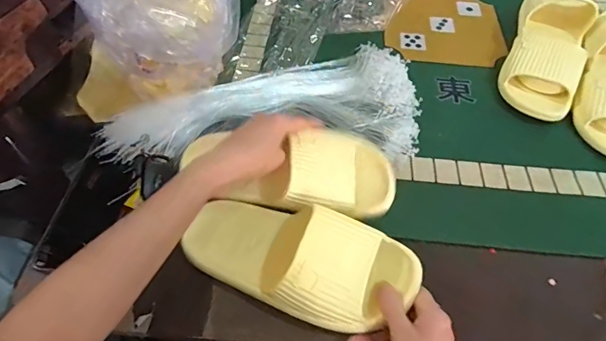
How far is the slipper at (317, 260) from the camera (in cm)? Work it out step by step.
Edge pixels: (201, 210), (411, 307)
True size parallel to the image plane ≈ 23.4 cm
Size in the image = √((411 - 201)² + (307 - 210)²) = 231 px
Focal length ≈ 410 px
Distance = focal length · true size / size in the image = 410 · 23.4 / 231 = 41.5 cm
